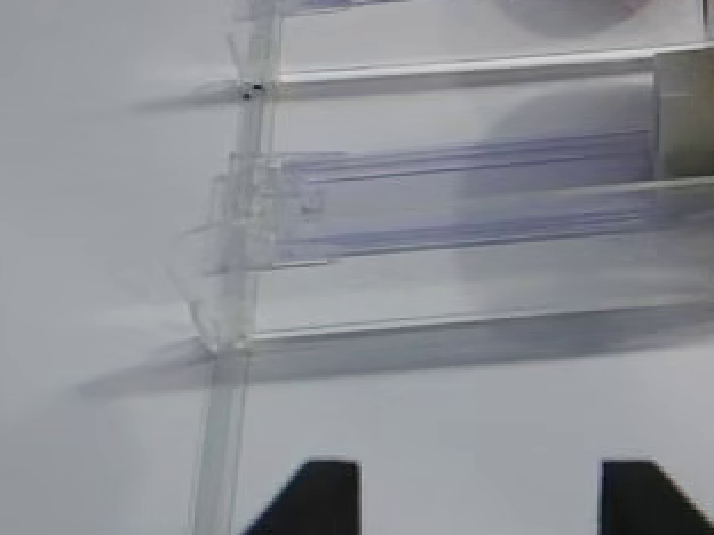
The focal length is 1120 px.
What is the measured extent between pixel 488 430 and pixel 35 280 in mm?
154

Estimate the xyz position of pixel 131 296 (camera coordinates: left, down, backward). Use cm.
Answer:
(6.8, 0.9, -35.3)

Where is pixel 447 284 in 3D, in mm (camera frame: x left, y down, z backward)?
(-27, 5, -332)

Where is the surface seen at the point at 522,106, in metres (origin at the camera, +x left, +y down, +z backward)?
(-0.055, -0.053, -0.367)

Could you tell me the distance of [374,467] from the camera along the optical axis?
30.3cm

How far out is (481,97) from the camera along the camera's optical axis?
372 mm

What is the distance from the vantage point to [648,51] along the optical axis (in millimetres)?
370

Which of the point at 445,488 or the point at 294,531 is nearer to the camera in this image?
the point at 294,531

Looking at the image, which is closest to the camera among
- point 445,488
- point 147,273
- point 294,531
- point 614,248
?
point 294,531

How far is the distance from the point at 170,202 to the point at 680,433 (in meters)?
0.18

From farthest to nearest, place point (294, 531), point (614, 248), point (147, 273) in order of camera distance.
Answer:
point (147, 273), point (614, 248), point (294, 531)

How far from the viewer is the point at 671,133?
1.037ft

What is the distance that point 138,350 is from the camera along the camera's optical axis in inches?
13.43

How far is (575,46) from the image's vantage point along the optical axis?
0.38 metres

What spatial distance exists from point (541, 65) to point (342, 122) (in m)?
0.07

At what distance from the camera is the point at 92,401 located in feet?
1.09

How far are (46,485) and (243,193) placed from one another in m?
0.11

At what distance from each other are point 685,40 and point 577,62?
0.04 m

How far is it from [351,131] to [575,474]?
0.14 meters

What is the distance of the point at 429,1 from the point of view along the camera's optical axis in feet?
1.32

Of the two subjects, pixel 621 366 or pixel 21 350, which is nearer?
pixel 621 366

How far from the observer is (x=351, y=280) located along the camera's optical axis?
1.117 ft

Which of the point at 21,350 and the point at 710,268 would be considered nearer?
the point at 710,268
